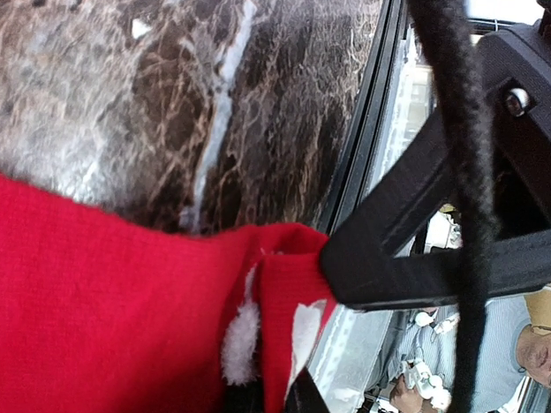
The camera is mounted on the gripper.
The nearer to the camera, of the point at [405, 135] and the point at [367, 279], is the point at [367, 279].
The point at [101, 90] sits 4.0 cm from the camera.
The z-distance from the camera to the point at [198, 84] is 5.7 cm.
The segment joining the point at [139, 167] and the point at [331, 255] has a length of 4.8 cm.
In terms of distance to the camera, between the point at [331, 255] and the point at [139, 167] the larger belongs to the point at [331, 255].
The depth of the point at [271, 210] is 9.1 cm.
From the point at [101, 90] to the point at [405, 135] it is 28.0 cm.
